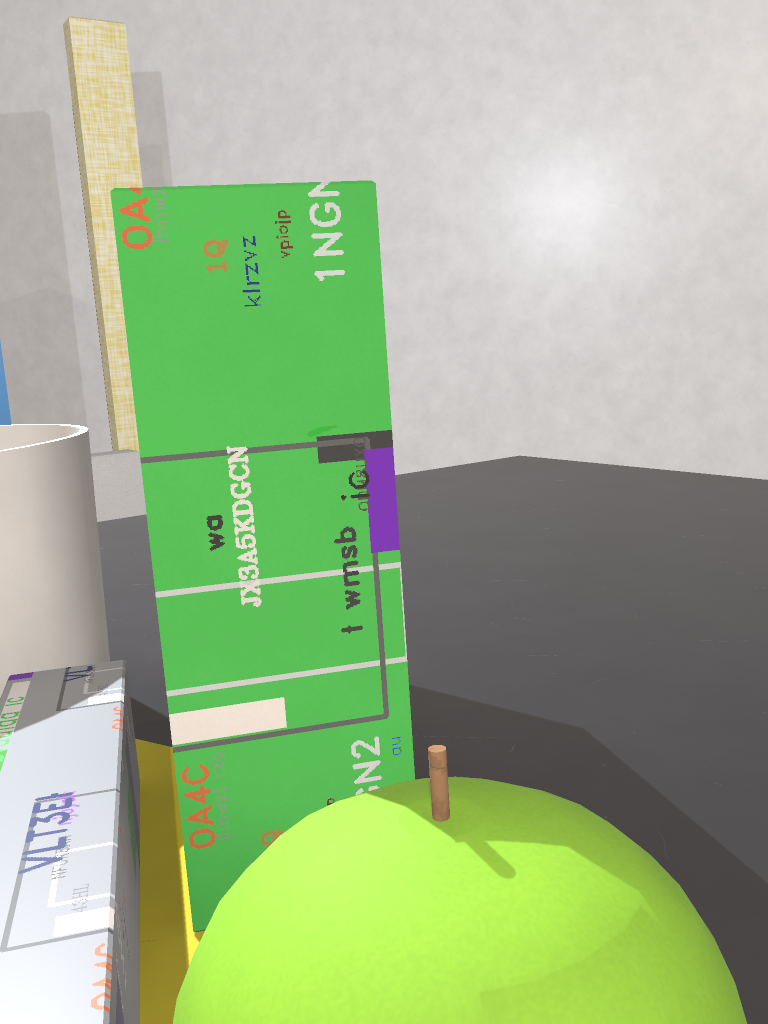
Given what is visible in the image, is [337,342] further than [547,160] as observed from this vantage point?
No

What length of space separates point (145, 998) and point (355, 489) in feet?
0.41

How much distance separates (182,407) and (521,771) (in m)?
0.17

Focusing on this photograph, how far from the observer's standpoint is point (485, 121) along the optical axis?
8.726 feet

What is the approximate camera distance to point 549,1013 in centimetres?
11.1

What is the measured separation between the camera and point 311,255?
0.737ft

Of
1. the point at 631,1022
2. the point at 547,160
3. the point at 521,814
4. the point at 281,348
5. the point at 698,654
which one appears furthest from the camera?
the point at 547,160

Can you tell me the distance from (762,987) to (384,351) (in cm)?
16.5

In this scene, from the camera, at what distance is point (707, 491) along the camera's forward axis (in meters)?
0.81

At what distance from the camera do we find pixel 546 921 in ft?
0.39

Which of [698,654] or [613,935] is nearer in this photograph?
[613,935]

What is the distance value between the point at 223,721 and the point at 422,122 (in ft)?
8.94

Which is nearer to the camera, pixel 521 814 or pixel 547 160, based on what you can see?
pixel 521 814

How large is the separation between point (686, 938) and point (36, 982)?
10.3 centimetres

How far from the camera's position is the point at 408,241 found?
2.79 meters

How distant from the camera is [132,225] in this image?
21.4 centimetres

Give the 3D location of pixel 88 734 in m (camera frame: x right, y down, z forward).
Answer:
(-0.079, 0.060, 0.262)

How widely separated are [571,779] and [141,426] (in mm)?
182

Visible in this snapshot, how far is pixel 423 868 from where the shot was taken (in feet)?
0.41

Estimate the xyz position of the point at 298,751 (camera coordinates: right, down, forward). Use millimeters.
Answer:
(-21, 60, 243)

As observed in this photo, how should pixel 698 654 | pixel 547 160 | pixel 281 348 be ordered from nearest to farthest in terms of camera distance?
pixel 281 348
pixel 698 654
pixel 547 160

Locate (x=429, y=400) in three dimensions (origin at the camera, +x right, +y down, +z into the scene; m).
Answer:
(0.133, -0.326, 2.854)

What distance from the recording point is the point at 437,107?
8.828 feet
